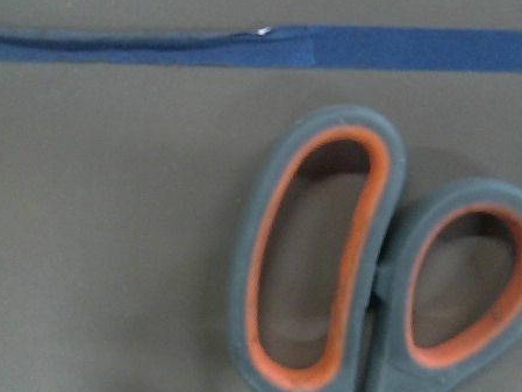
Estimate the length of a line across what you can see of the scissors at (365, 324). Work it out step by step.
Actual span ~ 6.7 cm
Endpoints: (240, 230), (451, 388)
Span in pixels = sqrt((451 - 240)**2 + (388 - 230)**2) = 264 px
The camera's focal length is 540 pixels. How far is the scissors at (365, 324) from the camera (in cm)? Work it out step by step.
Distance from the camera = focal length * actual span / span in pixels = 540 * 6.7 / 264 = 13.7 cm
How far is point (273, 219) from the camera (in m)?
0.133
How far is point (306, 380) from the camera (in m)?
0.134
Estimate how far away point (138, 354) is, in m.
0.138
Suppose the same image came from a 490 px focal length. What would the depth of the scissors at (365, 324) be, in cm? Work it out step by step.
Distance from the camera = focal length * actual span / span in pixels = 490 * 6.7 / 264 = 12.4 cm
